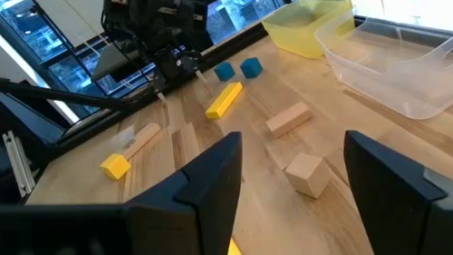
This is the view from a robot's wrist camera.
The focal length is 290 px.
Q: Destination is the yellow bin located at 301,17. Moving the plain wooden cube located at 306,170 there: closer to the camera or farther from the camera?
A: Farther
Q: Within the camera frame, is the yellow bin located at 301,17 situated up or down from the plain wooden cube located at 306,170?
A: Up
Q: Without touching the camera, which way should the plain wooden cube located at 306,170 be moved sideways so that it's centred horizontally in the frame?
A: Left
